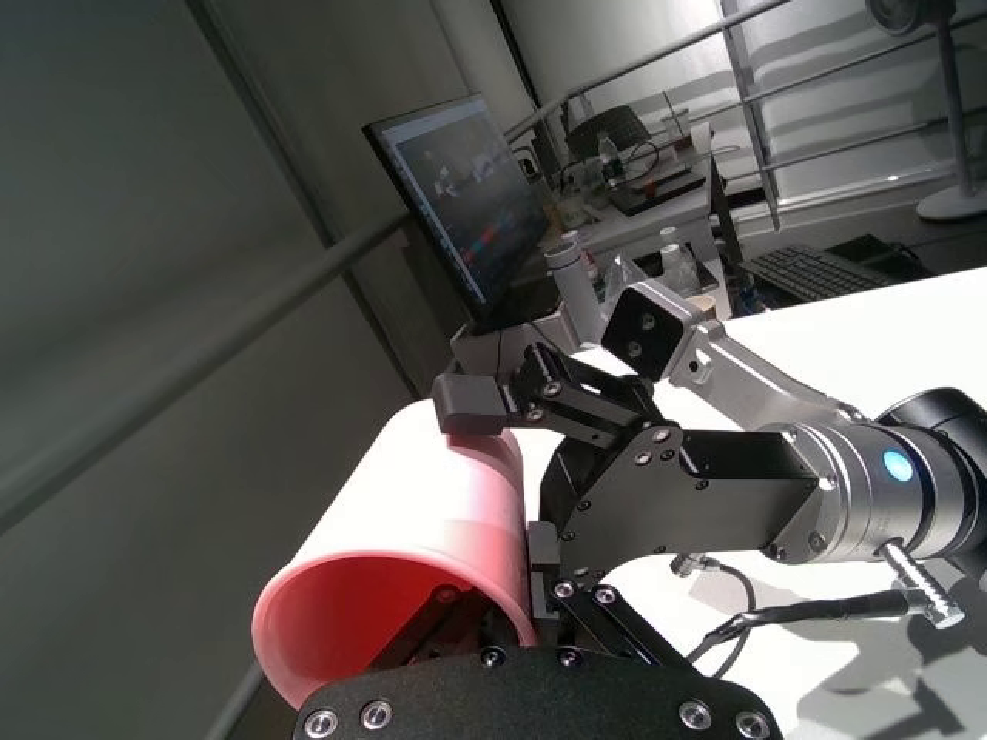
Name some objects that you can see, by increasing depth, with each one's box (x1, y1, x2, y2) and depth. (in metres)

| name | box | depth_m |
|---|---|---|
| white bottle | [660, 244, 700, 298] | 1.094 |
| white bottle | [544, 231, 605, 342] | 1.134 |
| black computer monitor | [364, 96, 547, 321] | 1.143 |
| black keyboard | [740, 245, 899, 302] | 1.225 |
| clear plastic bottle | [598, 131, 625, 188] | 1.956 |

